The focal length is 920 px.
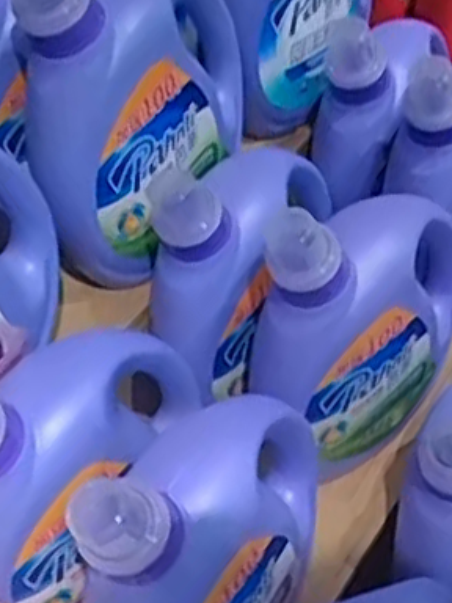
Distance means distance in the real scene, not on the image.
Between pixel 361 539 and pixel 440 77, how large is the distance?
0.42m

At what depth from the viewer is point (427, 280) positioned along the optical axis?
821 millimetres

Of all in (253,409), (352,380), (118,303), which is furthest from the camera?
(118,303)

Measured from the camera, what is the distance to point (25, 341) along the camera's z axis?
0.75 metres

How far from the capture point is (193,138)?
2.682 feet

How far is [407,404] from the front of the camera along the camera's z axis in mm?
839

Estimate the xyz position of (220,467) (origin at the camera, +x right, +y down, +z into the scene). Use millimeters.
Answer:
(-4, 108, 596)

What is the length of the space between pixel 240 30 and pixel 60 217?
0.26 metres

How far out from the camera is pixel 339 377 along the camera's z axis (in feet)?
2.44

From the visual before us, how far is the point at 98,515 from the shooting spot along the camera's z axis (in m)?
0.52

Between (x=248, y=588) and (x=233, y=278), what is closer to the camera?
(x=248, y=588)

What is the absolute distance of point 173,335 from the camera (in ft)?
2.67

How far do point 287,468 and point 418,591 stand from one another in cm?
14.1

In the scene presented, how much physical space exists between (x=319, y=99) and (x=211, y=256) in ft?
0.92

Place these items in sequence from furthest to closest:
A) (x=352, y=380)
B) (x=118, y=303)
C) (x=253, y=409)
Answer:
(x=118, y=303) > (x=352, y=380) > (x=253, y=409)

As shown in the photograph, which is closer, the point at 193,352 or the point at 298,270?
the point at 298,270

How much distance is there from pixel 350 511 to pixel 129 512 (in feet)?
1.11

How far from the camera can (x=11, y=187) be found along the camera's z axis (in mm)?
709

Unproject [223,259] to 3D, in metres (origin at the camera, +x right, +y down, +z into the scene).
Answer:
(-0.002, -0.034, 0.769)

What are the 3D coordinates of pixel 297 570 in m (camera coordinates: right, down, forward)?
(0.056, 0.212, 0.711)

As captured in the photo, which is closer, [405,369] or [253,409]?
[253,409]

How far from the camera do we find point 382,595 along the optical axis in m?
0.68

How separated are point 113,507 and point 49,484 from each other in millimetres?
158
